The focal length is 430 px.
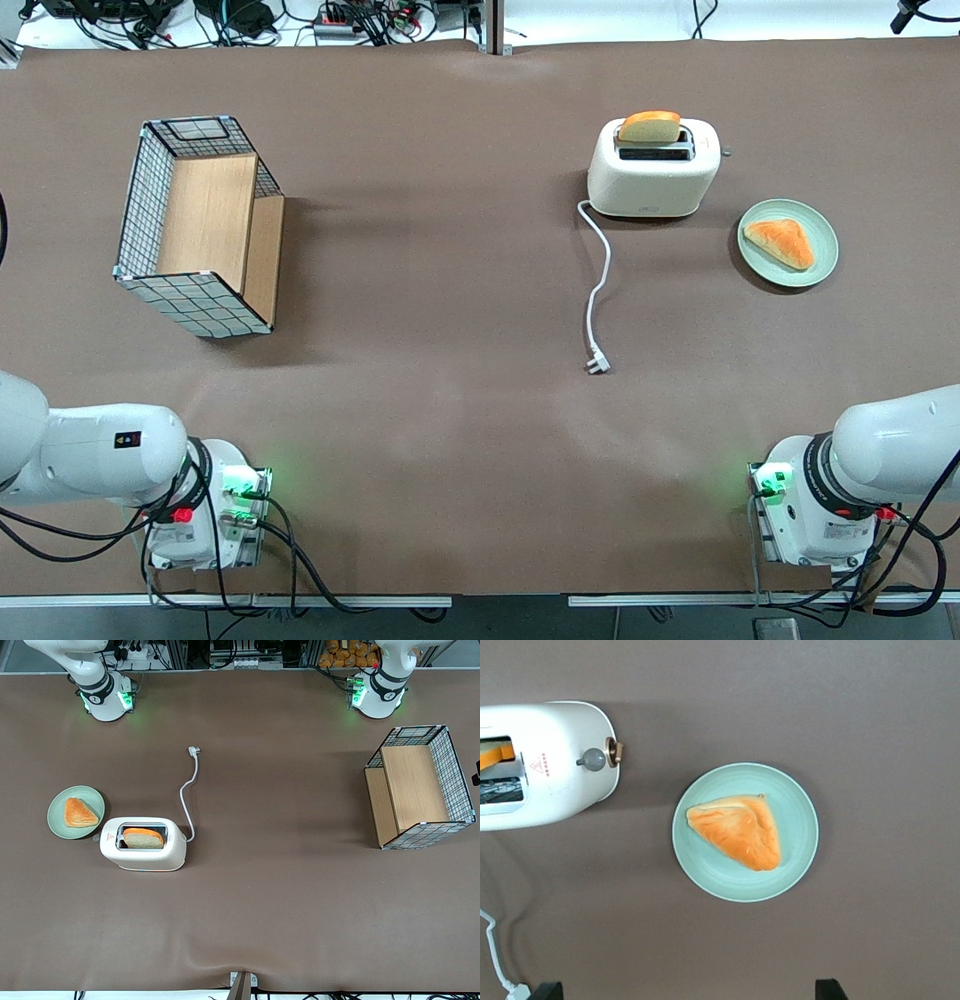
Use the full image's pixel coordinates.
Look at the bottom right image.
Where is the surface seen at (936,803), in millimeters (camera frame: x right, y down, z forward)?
(292, -23, 573)

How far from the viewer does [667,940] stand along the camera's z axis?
2.141ft

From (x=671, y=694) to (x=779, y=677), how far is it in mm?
140

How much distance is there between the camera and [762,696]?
55.3cm

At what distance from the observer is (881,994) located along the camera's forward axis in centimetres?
65.2

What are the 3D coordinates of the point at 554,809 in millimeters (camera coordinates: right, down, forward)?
(-172, -11, 443)

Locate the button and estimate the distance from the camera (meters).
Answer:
(592, 758), 0.441 meters

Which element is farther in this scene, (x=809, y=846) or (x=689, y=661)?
(x=809, y=846)

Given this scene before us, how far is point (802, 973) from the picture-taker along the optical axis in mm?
651

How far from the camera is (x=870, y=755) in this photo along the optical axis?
1.847 feet

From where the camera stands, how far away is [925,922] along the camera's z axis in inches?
24.32

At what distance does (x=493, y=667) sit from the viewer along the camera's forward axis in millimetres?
566

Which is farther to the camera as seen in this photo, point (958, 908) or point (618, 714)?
point (958, 908)

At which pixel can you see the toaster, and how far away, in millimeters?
(566, 776), 435 millimeters

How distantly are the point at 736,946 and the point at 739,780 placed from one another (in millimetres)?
256

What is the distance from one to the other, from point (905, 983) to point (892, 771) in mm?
333

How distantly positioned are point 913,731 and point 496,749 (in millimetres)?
496

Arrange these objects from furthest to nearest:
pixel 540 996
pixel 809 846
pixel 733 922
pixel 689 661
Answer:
pixel 733 922
pixel 809 846
pixel 689 661
pixel 540 996

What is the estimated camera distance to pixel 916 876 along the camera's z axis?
60.0 cm
